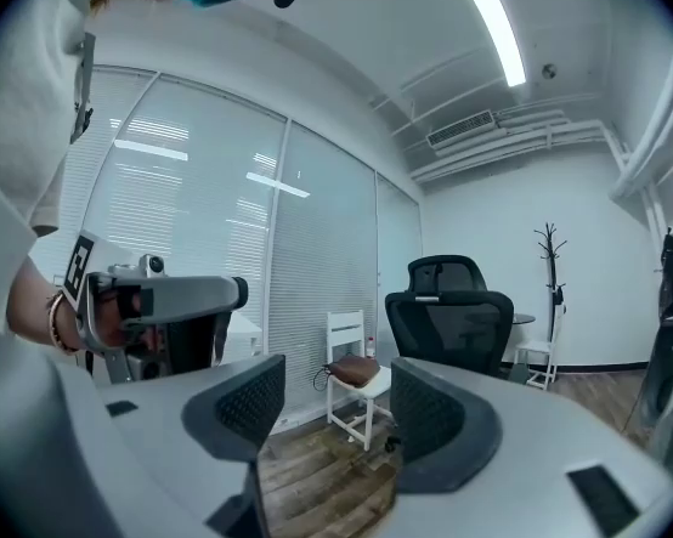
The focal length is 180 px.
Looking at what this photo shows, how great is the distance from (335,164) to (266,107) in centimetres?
77.1

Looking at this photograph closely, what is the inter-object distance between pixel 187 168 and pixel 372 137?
2066mm

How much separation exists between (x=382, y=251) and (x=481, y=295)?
4.732ft

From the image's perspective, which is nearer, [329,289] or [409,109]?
[329,289]

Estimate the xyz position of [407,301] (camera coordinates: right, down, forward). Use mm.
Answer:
(288, 133, 710)

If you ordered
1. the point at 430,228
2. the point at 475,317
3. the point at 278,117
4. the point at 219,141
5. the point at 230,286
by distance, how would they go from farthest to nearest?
the point at 430,228 → the point at 278,117 → the point at 219,141 → the point at 475,317 → the point at 230,286

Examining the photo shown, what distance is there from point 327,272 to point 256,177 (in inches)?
33.31

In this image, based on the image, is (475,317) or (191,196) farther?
(191,196)

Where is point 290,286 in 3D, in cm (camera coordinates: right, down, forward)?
(-30.5, 11.4, 120.4)

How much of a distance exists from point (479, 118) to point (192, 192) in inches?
114.77

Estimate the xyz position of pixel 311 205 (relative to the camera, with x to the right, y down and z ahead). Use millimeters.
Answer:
(-192, -486, 1361)

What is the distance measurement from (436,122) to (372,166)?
142.1cm

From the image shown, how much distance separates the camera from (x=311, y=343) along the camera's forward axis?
127.1 centimetres

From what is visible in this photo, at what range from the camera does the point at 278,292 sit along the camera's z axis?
1.144 meters

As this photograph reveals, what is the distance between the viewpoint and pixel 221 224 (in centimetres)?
95.2

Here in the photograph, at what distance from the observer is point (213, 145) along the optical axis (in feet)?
2.961

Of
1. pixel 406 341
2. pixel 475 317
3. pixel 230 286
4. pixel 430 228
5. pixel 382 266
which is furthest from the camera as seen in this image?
pixel 430 228

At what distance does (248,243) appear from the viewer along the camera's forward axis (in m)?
1.050

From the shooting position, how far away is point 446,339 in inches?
24.26

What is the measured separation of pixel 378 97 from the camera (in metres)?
1.905

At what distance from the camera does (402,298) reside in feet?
2.382

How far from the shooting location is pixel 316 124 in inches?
56.54

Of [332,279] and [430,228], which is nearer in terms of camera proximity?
[332,279]
